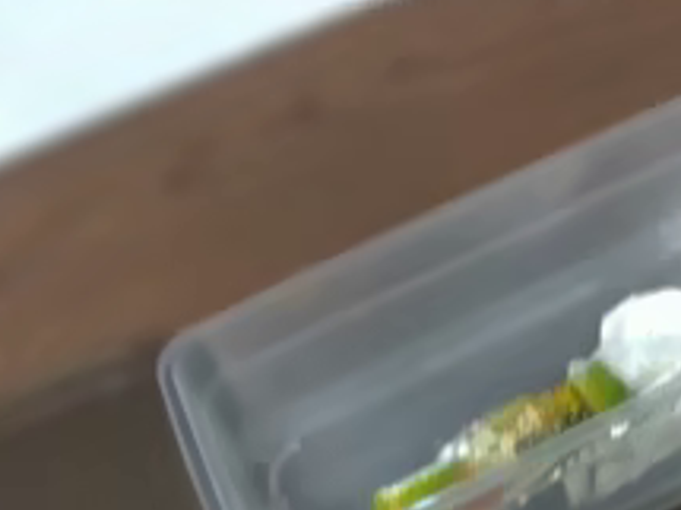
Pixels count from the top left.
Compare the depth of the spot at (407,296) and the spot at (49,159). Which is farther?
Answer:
spot at (49,159)
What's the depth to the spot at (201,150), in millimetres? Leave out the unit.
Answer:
692
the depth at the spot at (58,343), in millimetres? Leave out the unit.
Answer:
614
